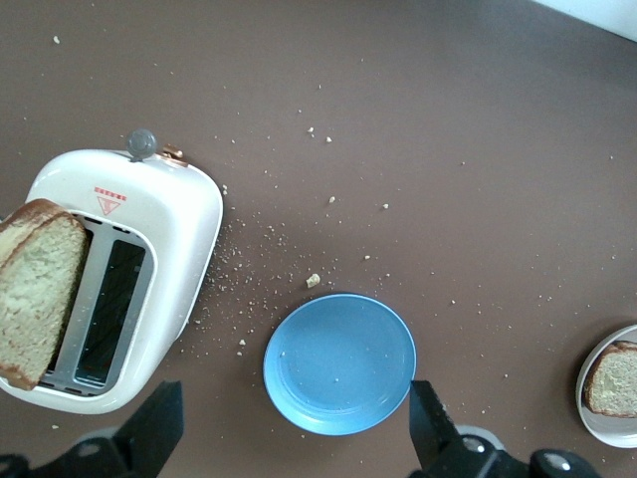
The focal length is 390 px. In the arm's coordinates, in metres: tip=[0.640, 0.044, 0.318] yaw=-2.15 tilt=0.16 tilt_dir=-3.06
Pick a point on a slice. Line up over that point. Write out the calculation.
Slice: pixel (43, 239)
Spot straight below the gripper: (287, 238)
Error right in the image ≈ -0.160 m
Error up in the image ≈ 0.047 m
Image right, in the arm's axes = (cos(yaw), sin(yaw)) = (cos(-2.15), sin(-2.15)) = (-0.547, -0.837)
Image up, in the arm's axes = (-sin(yaw), cos(yaw)) = (0.837, -0.547)
Move = error right · image right + error up · image up = -0.160 · (-0.547, -0.837) + 0.047 · (0.837, -0.547) = (0.127, 0.108) m
Target = tip + move = (0.640, 0.044) + (0.127, 0.108) = (0.767, 0.152) m
Length of the move = √(0.127² + 0.108²) = 0.167 m
Lined up before the move (within 0.02 m)? 0.167 ≥ 0.02, so no
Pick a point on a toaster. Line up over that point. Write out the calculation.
Toaster: pixel (149, 209)
Spot straight below the gripper: (287, 238)
Error right in the image ≈ -0.107 m
Error up in the image ≈ 0.059 m
Image right, in the arm's axes = (cos(yaw), sin(yaw)) = (cos(-2.15), sin(-2.15)) = (-0.547, -0.837)
Image up, in the arm's axes = (-sin(yaw), cos(yaw)) = (0.837, -0.547)
Move = error right · image right + error up · image up = -0.107 · (-0.547, -0.837) + 0.059 · (0.837, -0.547) = (0.108, 0.057) m
Target = tip + move = (0.640, 0.044) + (0.108, 0.057) = (0.748, 0.101) m
Length of the move = √(0.108² + 0.057²) = 0.122 m
Lined up before the move (within 0.02 m)? 0.122 ≥ 0.02, so no
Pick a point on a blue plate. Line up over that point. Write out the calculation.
Blue plate: pixel (339, 365)
Spot straight below the gripper: (287, 238)
Error right in the image ≈ 0.062 m
Error up in the image ≈ -0.173 m
Image right, in the arm's axes = (cos(yaw), sin(yaw)) = (cos(-2.15), sin(-2.15)) = (-0.547, -0.837)
Image up, in the arm's axes = (-sin(yaw), cos(yaw)) = (0.837, -0.547)
Move = error right · image right + error up · image up = 0.062 · (-0.547, -0.837) + (-0.173) · (0.837, -0.547) = (-0.179, 0.043) m
Target = tip + move = (0.640, 0.044) + (-0.179, 0.043) = (0.461, 0.087) m
Length of the move = √((-0.179)² + 0.043²) = 0.184 m
Lined up before the move (within 0.02 m)? 0.184 ≥ 0.02, so no
